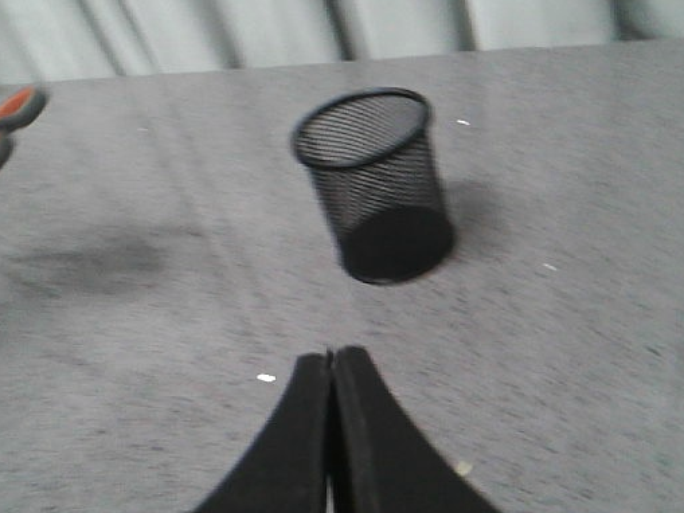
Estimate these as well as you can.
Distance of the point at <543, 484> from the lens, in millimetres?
About 299 mm from the camera.
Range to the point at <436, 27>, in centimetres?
That's 67.3 cm.
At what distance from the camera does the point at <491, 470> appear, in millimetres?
That's 310 mm.
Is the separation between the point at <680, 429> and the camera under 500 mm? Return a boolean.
true
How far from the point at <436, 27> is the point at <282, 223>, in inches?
Close to 11.9 in.
